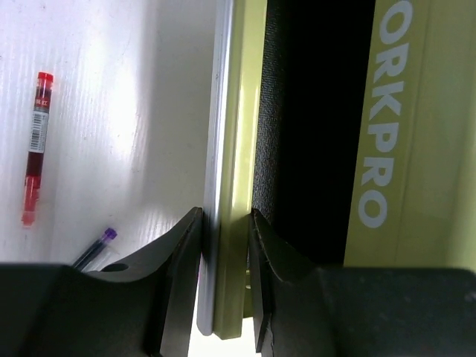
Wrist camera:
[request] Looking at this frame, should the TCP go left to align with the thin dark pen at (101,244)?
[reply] yes
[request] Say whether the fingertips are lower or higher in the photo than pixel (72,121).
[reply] lower
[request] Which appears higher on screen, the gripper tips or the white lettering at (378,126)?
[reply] the white lettering at (378,126)
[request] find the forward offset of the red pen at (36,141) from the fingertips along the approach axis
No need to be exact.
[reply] about 3 inches
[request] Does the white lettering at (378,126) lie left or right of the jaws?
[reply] right
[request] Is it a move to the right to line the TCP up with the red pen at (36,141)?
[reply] no
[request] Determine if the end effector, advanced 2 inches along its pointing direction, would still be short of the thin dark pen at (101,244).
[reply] no
